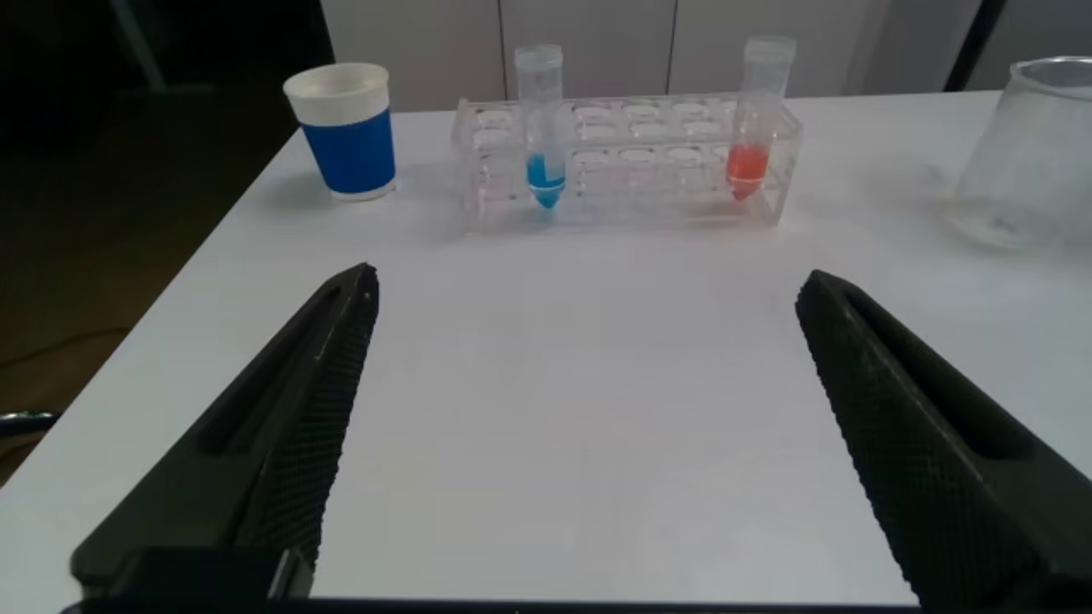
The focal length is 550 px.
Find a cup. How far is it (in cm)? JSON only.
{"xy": [354, 127], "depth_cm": 41.7}
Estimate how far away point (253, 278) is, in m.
0.39
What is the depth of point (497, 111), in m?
0.42
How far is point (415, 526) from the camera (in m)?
0.25
